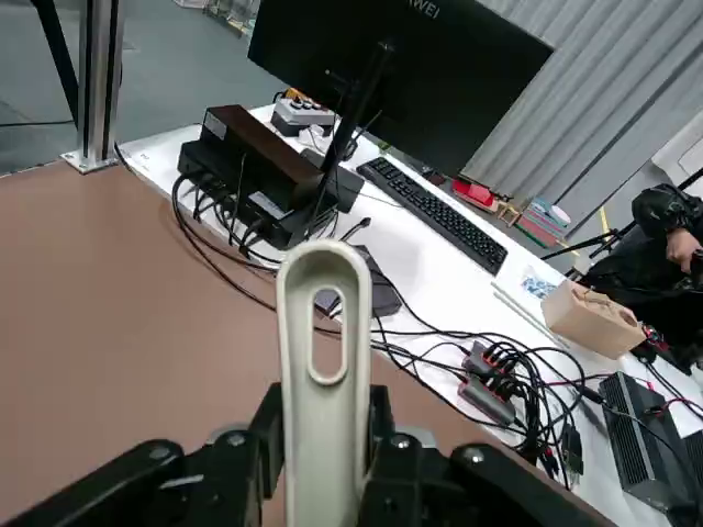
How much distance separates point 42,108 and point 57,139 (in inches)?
9.59

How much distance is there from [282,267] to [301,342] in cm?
2.8

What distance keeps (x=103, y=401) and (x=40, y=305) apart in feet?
0.490

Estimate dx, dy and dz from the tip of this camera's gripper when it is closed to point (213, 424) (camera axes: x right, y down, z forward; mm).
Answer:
(-155, 131, 341)

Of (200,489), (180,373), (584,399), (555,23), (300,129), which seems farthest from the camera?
(555,23)

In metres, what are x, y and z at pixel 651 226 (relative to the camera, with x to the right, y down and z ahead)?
(0.910, -0.131, 1.287)

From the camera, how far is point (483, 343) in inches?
32.96

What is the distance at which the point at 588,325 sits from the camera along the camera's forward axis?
956 mm

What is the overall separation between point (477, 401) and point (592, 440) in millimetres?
266

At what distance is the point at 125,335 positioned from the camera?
0.525 metres

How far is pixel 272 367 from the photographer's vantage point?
23.11 inches

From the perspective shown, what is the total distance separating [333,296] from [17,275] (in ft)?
1.396

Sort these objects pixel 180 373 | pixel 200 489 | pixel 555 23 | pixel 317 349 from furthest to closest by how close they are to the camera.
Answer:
pixel 555 23
pixel 317 349
pixel 180 373
pixel 200 489

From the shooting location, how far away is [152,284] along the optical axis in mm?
594

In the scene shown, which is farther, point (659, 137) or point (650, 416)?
point (659, 137)

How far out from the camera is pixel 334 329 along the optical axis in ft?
2.238

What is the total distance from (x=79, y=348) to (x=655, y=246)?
61.47 inches

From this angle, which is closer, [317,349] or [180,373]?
[180,373]

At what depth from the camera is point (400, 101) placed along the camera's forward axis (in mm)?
862

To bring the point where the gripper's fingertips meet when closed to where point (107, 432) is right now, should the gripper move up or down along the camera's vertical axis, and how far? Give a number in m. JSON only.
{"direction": "down", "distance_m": 0.120}

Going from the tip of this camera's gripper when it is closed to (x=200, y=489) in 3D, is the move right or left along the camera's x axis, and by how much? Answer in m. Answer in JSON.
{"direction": "left", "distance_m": 0.022}

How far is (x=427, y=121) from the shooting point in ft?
2.873

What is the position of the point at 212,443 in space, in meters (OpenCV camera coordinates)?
(-0.036, 0.044, 0.108)

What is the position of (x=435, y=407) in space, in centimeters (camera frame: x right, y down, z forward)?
(12.8, 21.5, 66.2)

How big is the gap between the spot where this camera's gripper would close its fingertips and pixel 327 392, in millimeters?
12

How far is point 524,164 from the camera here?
342.3cm
